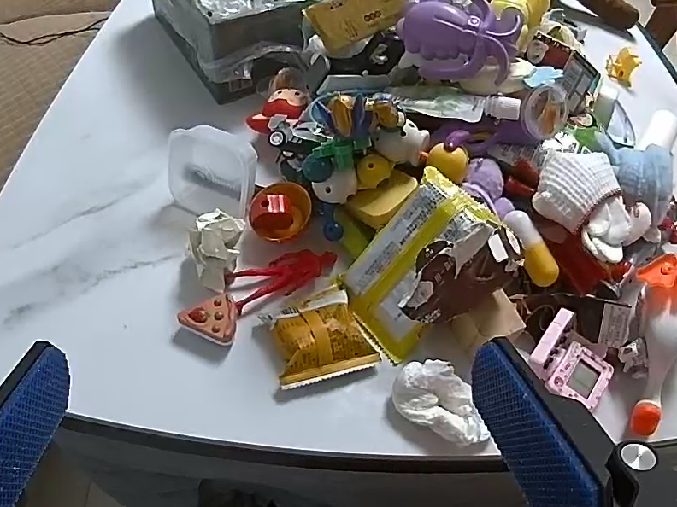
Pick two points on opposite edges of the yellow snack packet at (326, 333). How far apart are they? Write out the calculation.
True size ≈ 5.5 cm
Opposite edges: (278, 350), (356, 324)
Size in the image = √((356 - 278)² + (350 - 324)²) = 82 px
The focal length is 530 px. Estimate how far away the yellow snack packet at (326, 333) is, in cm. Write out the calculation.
Depth = focal length · true size / size in the image = 530 · 5.5 / 82 = 35.5 cm
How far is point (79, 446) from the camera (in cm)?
45.3
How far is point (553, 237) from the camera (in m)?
0.335
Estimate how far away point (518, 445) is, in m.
0.088
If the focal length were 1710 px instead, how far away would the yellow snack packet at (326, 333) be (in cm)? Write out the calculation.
Depth = focal length · true size / size in the image = 1710 · 5.5 / 82 = 114.7 cm
